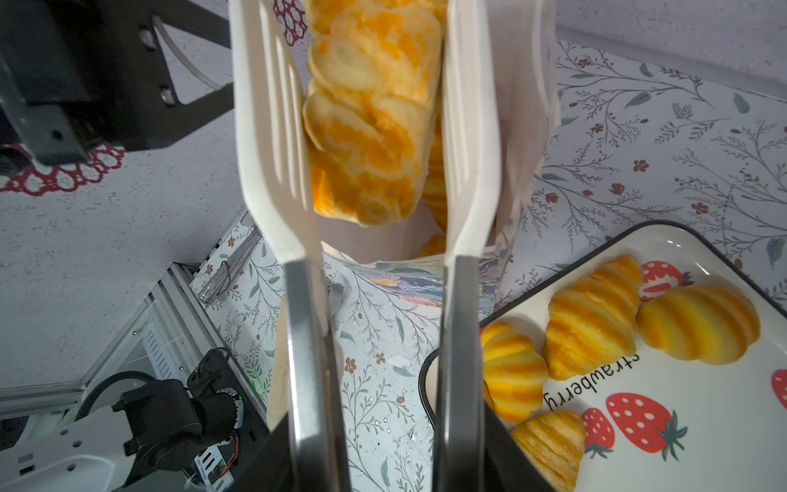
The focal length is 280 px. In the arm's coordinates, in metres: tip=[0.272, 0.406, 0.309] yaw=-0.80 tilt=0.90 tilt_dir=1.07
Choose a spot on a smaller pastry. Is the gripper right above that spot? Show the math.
Smaller pastry: at (550, 438)
Spot straight below the gripper: (465, 367)
Gap right in the picture: about 0.079 m
Gap up in the picture: about -0.059 m
Picture right, in the arm's axes = (cos(yaw), sin(yaw)) = (cos(-0.80), sin(-0.80)) = (0.697, -0.717)
Picture up, in the arm's axes = (-sin(yaw), cos(yaw)) = (0.717, 0.697)
Move = gap right * picture right + gap up * picture up = 0.079 * (0.697, -0.717) + (-0.059) * (0.717, 0.697) = (0.013, -0.098) m
Goal = tip + move = (0.272, 0.406) + (0.013, -0.098) = (0.285, 0.308) m
Distance to move = sqrt(0.013^2 + (-0.098)^2) = 0.099 m
Lined up (within 0.02 m)? 0.099 >= 0.02, so no
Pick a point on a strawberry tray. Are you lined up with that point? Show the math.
Strawberry tray: at (687, 422)
Spot straight below the gripper: (465, 367)
Gap right in the picture: about 0.206 m
Gap up in the picture: about -0.046 m
Picture right, in the arm's axes = (cos(yaw), sin(yaw)) = (cos(-0.80), sin(-0.80)) = (0.697, -0.717)
Picture up, in the arm's axes = (-sin(yaw), cos(yaw)) = (0.717, 0.697)
Move = gap right * picture right + gap up * picture up = 0.206 * (0.697, -0.717) + (-0.046) * (0.717, 0.697) = (0.111, -0.180) m
Goal = tip + move = (0.272, 0.406) + (0.111, -0.180) = (0.383, 0.226) m
Distance to move = sqrt(0.111^2 + (-0.180)^2) = 0.211 m
Lined up (within 0.02 m)? 0.211 >= 0.02, so no
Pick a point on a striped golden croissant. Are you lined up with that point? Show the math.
Striped golden croissant: at (591, 329)
Spot straight below the gripper: (465, 367)
Gap right in the picture: about 0.132 m
Gap up in the picture: about 0.035 m
Picture right, in the arm's axes = (cos(yaw), sin(yaw)) = (cos(-0.80), sin(-0.80)) = (0.697, -0.717)
Picture up, in the arm's axes = (-sin(yaw), cos(yaw)) = (0.717, 0.697)
Move = gap right * picture right + gap up * picture up = 0.132 * (0.697, -0.717) + 0.035 * (0.717, 0.697) = (0.117, -0.070) m
Goal = tip + move = (0.272, 0.406) + (0.117, -0.070) = (0.389, 0.336) m
Distance to move = sqrt(0.117^2 + (-0.070)^2) = 0.136 m
Lined up (within 0.02 m)? 0.136 >= 0.02, so no
